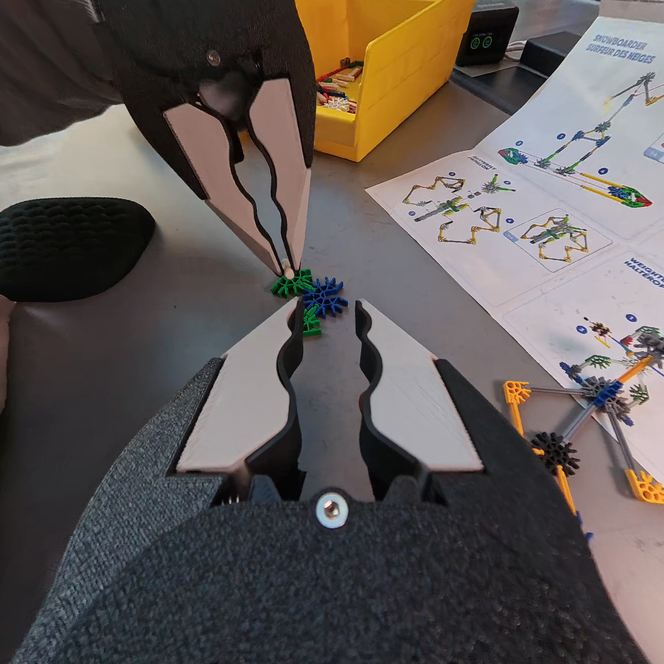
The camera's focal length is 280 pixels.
* **which farther the point at column 613, row 543 vs the point at column 662, row 284:** The point at column 662, row 284
* **the point at column 532, row 324 range from camera:** 20 cm
* **3D dist the point at column 453, row 424 to the point at column 532, row 324:** 18 cm
* **camera distance the point at column 249, row 7 minus the point at column 453, row 424:** 5 cm
* **sensor-to-point at column 141, row 344 distance:** 22 cm
* **the point at column 201, row 361 depth (from camera):** 21 cm
* **point-to-point distance the point at column 141, row 344–the point at column 613, row 543:** 31 cm
